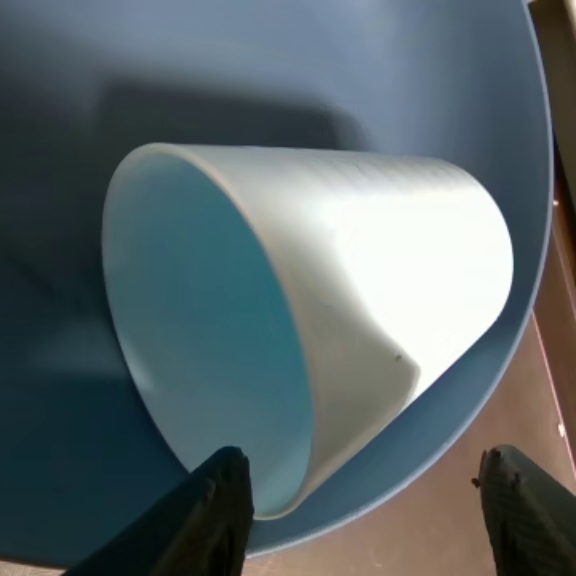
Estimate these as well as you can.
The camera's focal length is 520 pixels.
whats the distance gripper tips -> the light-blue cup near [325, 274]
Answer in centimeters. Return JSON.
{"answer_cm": 4}
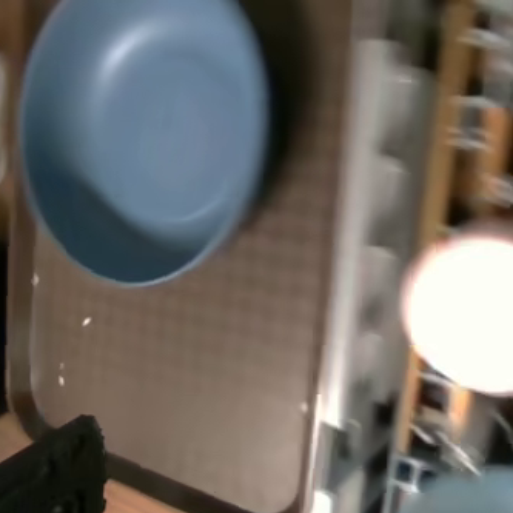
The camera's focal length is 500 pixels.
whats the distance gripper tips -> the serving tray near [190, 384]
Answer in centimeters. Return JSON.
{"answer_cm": 29}
